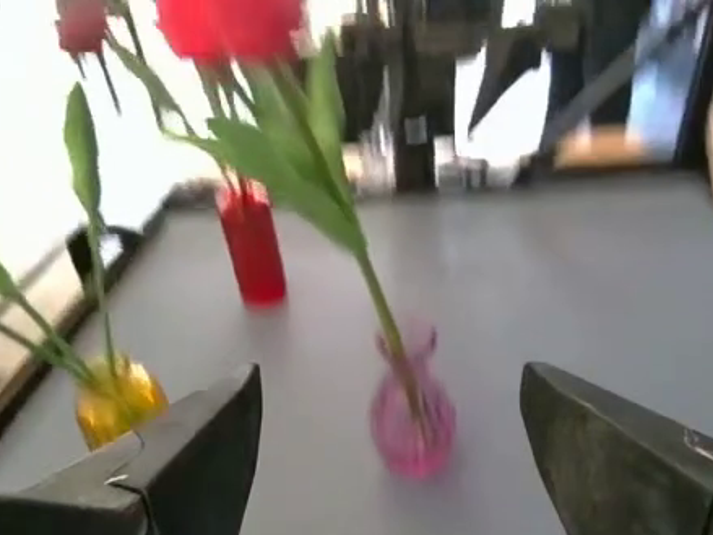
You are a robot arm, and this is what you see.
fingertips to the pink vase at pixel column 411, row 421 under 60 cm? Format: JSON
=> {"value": true}
